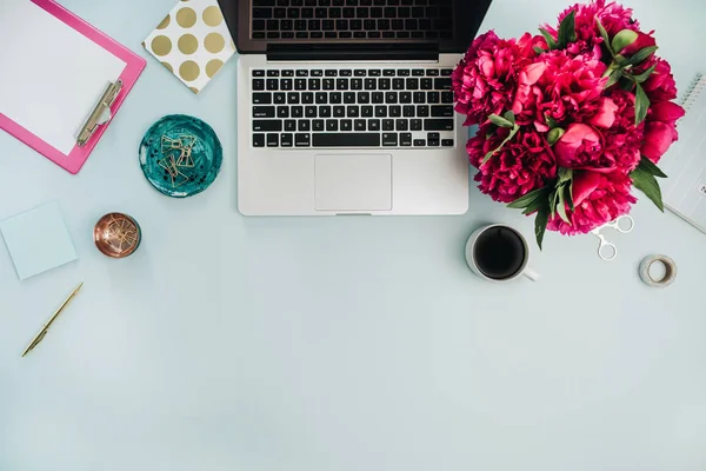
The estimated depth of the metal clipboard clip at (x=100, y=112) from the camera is 92.3cm.
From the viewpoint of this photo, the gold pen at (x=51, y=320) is 93.2cm away.
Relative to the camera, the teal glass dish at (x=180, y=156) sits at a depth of 93.3cm.
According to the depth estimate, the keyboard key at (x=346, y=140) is 91.5cm from the camera.
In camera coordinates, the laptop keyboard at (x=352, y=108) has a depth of 91.5cm.
